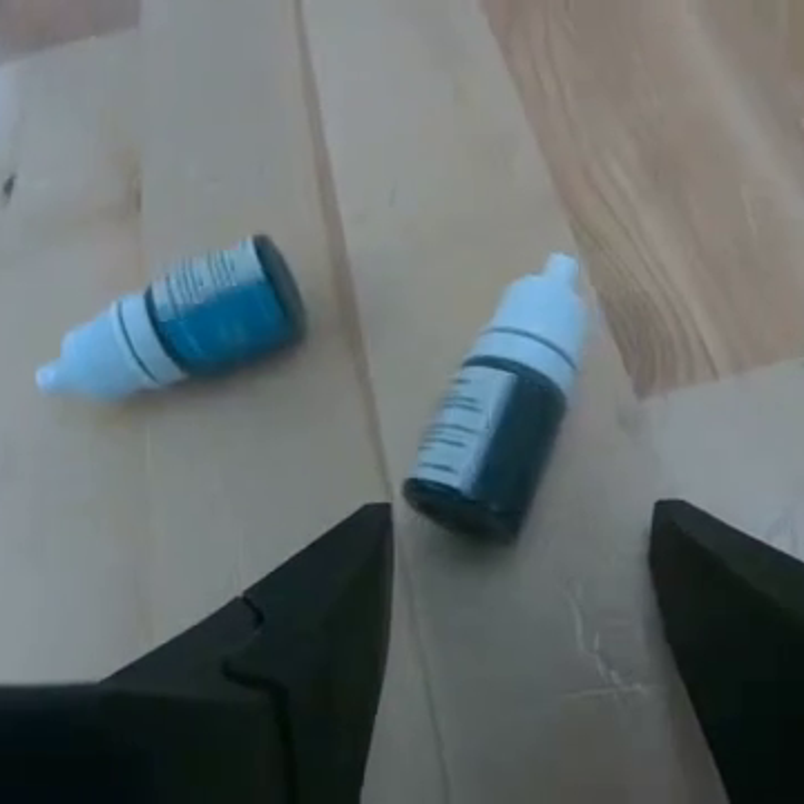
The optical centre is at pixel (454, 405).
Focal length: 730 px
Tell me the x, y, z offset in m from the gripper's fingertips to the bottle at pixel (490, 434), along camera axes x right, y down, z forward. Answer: (-0.006, -0.014, -0.007)
